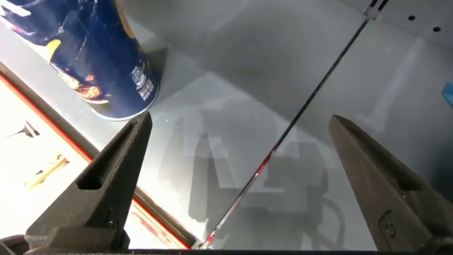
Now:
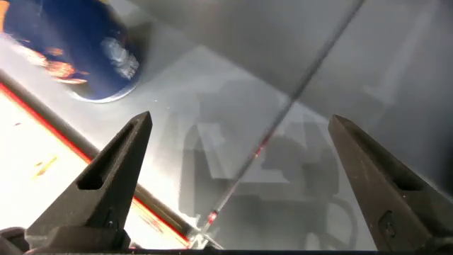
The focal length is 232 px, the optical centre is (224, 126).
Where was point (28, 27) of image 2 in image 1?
[70, 58]
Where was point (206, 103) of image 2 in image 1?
[213, 124]
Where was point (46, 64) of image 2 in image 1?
[78, 87]
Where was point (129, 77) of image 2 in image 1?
[144, 98]
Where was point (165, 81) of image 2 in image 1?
[176, 103]
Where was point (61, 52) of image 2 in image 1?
[92, 78]
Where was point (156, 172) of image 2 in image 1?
[166, 186]
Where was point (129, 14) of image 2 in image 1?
[147, 40]
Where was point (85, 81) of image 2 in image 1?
[107, 101]
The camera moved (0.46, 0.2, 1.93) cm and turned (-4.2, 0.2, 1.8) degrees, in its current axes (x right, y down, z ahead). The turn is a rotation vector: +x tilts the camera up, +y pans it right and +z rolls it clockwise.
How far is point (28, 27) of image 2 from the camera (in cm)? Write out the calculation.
Same point in image 1: (70, 58)
Lens distortion: small
Corrected for the turn = (70, 58) rotated by (4.2, -0.2, -1.8) degrees = (63, 44)
Disparity in x = 63 - 28 = 35 px
Pixels from centre = 63 - 224 = -161 px
Depth = (focal length × move right - pixels from centre × move ahead) / disparity = (232 × 0.46 - (-161) × 1.93) / 35 = (106.72 - (-310.73)) / 35 = 417.45 / 35 = 11.9 cm
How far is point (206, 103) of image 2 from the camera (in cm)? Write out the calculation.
Same point in image 1: (213, 124)
Lens distortion: small
Corrected for the turn = (213, 124) rotated by (4.2, -0.2, -1.8) degrees = (212, 107)
Disparity in x = 212 - 206 = 6 px, too small to triangulate
Estimated depth ≈ 20.4 cm
